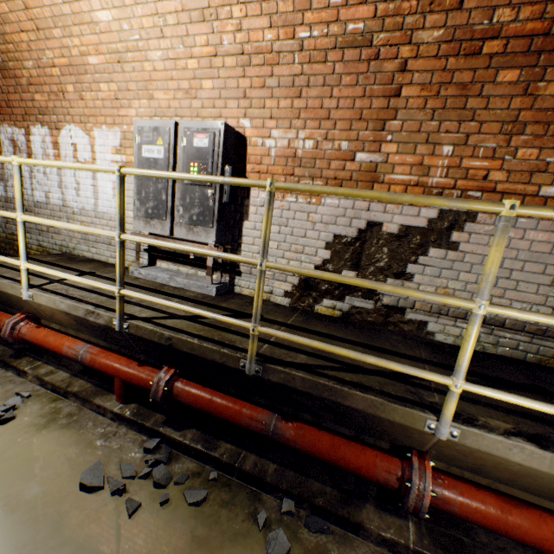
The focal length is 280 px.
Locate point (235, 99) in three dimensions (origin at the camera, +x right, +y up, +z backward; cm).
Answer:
(-45, 195, -304)

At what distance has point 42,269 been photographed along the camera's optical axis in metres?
2.62

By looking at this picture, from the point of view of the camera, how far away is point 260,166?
3154mm

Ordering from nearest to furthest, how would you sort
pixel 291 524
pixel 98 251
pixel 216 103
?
pixel 291 524 < pixel 216 103 < pixel 98 251

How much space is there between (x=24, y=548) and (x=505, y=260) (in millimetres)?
4043

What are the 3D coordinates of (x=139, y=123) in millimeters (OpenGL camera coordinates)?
(-1629, 1824, -3289)

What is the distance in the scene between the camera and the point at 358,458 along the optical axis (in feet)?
6.16

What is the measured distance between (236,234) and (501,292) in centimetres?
281

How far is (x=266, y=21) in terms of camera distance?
2.59 m

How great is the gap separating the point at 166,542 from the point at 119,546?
270mm

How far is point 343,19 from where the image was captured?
7.84 ft

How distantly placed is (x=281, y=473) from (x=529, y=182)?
3142mm

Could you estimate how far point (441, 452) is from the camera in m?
1.79

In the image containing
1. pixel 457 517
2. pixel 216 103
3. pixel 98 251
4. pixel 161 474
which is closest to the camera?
pixel 457 517

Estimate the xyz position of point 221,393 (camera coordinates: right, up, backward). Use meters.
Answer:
(-0.46, -0.96, -2.29)

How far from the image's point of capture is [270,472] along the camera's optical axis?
6.93ft

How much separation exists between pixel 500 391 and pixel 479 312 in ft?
1.50

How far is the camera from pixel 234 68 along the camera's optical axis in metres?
2.91

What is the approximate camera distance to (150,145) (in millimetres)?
3273

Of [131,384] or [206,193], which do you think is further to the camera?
[206,193]

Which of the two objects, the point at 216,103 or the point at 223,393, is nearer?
the point at 223,393

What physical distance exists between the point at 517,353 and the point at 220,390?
2785 millimetres

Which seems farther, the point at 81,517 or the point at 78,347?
the point at 78,347
